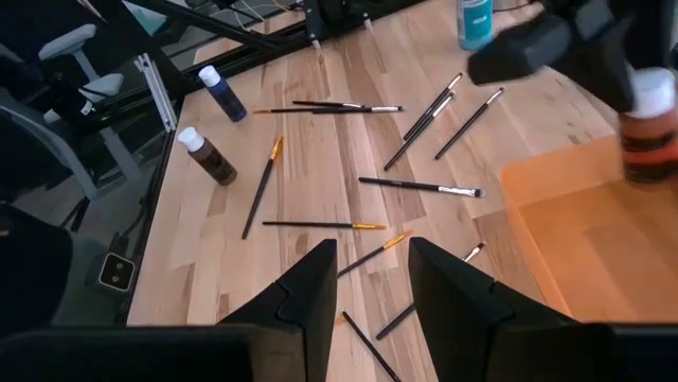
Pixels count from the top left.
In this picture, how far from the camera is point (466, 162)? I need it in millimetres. Estimated at 412 millimetres.
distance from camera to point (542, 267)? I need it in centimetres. Somewhere near 31.5 centimetres.
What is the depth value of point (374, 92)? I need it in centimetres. Close to 53.8 centimetres.
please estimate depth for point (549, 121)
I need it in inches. 16.1 inches.
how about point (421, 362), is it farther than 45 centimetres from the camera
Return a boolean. False
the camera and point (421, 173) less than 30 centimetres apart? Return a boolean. False
